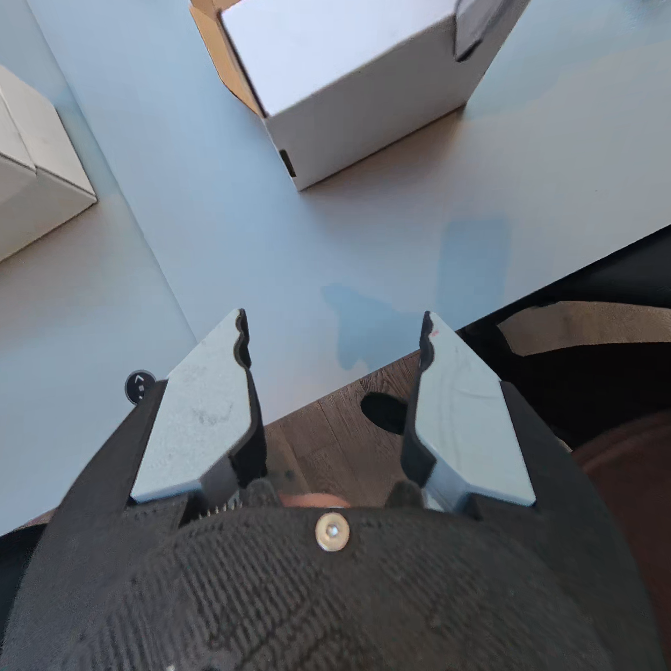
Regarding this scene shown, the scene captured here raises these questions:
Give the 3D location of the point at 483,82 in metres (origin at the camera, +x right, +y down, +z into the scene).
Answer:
(0.118, -0.202, 0.225)

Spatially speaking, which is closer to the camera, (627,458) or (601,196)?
(627,458)

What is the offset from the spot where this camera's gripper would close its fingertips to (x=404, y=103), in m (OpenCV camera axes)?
(0.044, -0.133, 0.028)

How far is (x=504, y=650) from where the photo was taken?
0.125 feet

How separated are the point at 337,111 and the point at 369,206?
0.08m

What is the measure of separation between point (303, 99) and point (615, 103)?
249 millimetres

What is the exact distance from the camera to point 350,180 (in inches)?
9.36

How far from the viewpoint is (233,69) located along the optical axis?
0.669 ft

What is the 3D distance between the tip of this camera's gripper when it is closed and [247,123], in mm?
210

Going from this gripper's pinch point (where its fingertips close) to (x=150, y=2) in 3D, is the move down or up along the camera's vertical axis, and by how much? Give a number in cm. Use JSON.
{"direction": "up", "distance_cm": 28.6}

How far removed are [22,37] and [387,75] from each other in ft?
1.29

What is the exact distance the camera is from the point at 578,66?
21.7cm

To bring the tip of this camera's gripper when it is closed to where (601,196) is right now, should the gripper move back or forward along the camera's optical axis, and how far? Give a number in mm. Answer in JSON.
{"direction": "forward", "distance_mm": 64}

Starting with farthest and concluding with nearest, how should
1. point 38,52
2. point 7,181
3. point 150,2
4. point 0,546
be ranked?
1. point 0,546
2. point 38,52
3. point 150,2
4. point 7,181

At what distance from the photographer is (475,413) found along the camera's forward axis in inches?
3.03

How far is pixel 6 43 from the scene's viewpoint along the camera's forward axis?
0.28m

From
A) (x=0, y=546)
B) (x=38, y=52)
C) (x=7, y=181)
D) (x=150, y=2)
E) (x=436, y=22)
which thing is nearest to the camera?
(x=436, y=22)

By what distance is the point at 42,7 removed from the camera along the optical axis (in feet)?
0.87

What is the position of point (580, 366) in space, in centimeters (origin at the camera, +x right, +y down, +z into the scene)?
(32.9, 4.1, 37.8)

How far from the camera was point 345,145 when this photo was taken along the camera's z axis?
19.6cm

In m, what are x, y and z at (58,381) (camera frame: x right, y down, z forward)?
(-0.275, 0.045, 0.280)

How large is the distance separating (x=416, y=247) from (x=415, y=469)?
0.648 ft

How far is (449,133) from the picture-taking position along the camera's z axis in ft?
0.75

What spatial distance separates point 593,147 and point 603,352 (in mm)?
268

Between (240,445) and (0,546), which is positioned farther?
(0,546)

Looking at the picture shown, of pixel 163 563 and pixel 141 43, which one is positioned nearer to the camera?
pixel 163 563

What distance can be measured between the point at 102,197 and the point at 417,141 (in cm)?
29.6
